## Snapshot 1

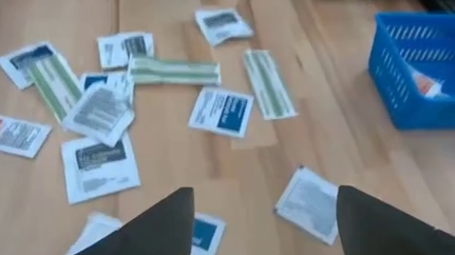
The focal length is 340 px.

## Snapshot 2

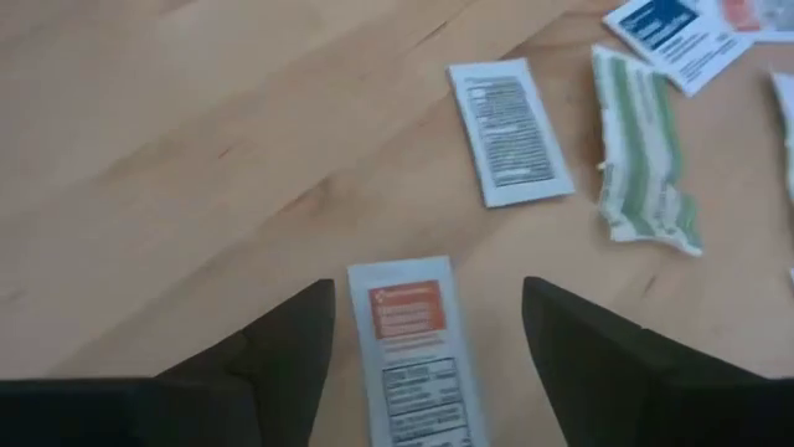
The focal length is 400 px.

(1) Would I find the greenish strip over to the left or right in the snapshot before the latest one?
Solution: left
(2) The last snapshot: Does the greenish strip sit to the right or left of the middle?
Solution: right
